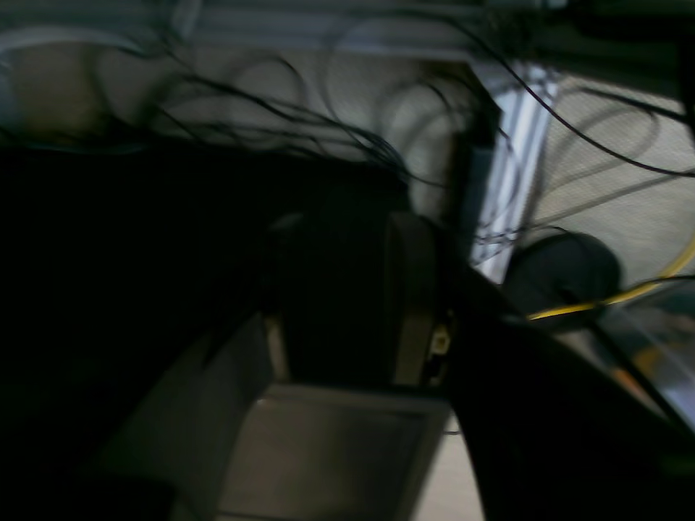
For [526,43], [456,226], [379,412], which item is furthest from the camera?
[456,226]

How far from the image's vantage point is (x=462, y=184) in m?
0.626

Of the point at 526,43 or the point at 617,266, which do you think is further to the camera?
the point at 617,266

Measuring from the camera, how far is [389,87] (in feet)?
1.905

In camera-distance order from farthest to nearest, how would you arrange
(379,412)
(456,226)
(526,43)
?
1. (456,226)
2. (526,43)
3. (379,412)

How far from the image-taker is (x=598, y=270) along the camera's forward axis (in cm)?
70.0

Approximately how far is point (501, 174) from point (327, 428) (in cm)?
50.1

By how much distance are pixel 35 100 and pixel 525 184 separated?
811 mm

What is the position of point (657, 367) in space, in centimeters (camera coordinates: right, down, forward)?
(52.9, 18.2, 64.9)

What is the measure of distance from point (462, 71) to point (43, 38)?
0.630 meters

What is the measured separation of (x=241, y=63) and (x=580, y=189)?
0.581 meters

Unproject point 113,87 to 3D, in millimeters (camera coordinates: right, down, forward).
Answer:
(-369, -273, 629)

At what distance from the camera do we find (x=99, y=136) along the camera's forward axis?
2.201 ft

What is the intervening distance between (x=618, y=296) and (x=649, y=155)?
252 mm

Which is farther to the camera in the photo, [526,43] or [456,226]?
[456,226]

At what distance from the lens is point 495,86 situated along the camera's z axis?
542 mm

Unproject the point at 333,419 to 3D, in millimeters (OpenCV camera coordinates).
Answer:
(-9, 106, 261)

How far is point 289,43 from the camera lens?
536 mm

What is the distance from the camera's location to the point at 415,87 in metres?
0.577

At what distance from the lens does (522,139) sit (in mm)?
591

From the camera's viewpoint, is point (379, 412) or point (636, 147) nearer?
point (379, 412)

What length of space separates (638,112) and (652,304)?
1.293 ft

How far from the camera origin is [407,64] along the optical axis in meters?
0.562
